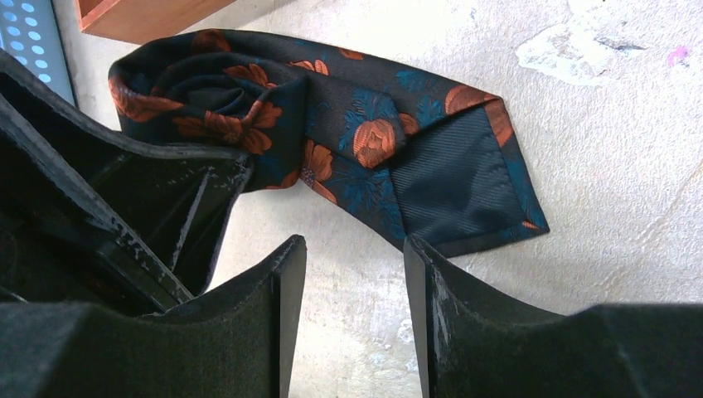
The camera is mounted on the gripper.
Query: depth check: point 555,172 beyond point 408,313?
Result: No
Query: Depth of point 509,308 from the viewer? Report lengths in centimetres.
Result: 7.4
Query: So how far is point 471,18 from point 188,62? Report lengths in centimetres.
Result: 13.0
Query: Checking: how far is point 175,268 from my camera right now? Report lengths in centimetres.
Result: 13.7
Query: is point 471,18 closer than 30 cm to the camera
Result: Yes
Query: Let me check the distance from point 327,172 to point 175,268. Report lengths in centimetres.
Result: 8.3
